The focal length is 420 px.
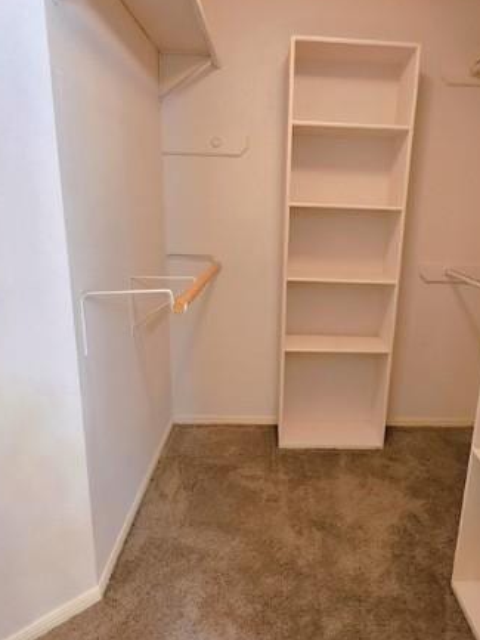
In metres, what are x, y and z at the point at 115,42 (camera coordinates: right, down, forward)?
(-0.44, -1.04, 1.61)

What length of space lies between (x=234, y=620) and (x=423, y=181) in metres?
2.28

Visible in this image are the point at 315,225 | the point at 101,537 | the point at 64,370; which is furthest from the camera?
the point at 315,225

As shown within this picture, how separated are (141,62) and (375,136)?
123 centimetres

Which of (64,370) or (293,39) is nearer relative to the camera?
(64,370)

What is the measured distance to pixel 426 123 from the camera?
221cm

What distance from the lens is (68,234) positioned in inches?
49.6

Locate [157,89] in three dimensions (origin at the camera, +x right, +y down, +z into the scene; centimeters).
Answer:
(-41, -121, 224)

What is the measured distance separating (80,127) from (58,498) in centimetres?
116

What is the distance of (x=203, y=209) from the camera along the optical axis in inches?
96.2

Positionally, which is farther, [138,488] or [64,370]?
[138,488]

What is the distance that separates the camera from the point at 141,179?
6.53 ft

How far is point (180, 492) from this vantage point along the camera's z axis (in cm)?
212

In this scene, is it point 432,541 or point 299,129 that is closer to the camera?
point 432,541

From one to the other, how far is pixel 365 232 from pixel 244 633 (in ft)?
6.38

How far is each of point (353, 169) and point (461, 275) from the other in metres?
0.84

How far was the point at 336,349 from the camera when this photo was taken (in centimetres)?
228

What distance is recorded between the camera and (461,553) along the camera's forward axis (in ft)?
4.88

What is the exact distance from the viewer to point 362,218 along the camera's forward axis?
233 centimetres

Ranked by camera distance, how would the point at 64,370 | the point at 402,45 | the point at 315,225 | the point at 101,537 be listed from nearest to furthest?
1. the point at 64,370
2. the point at 101,537
3. the point at 402,45
4. the point at 315,225

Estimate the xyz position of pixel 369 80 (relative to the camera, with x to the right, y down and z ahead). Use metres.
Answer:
(0.72, -1.30, 2.16)

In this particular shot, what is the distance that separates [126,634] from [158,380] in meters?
1.19

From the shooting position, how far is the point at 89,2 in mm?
1361
